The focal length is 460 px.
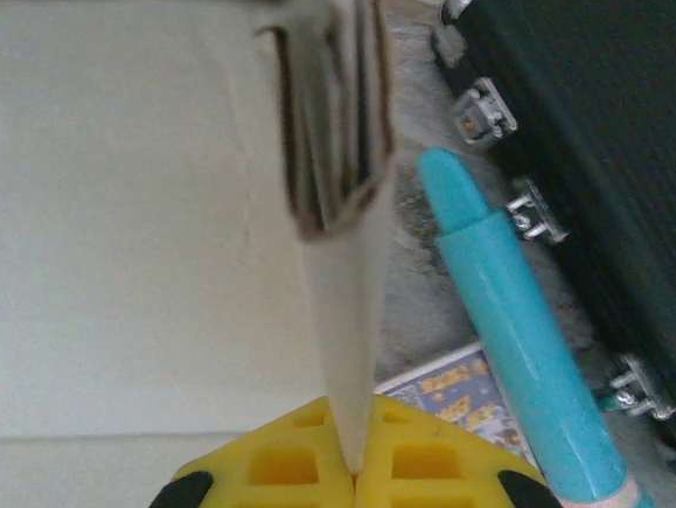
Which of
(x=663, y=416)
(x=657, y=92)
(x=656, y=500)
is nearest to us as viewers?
(x=657, y=92)

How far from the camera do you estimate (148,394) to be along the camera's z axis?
21.6 cm

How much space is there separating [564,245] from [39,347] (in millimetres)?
246

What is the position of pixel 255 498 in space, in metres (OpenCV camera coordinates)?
(-0.011, 0.032, 0.060)

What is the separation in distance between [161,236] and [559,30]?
187 millimetres

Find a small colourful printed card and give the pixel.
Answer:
(459, 394)

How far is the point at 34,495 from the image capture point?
0.713ft

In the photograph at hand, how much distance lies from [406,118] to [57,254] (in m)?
0.179

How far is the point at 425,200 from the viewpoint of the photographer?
0.234m

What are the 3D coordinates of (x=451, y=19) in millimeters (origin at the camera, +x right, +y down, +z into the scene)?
(47, -98, 186)

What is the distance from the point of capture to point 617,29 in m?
0.173

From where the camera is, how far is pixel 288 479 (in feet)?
0.243

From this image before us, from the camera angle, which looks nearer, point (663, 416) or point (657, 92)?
point (657, 92)

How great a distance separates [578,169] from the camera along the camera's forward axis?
0.174 metres

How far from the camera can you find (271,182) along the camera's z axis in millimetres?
209

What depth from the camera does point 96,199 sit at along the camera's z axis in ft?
0.674

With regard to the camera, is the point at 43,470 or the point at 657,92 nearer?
the point at 657,92

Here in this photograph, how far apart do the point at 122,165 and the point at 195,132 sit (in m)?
0.036
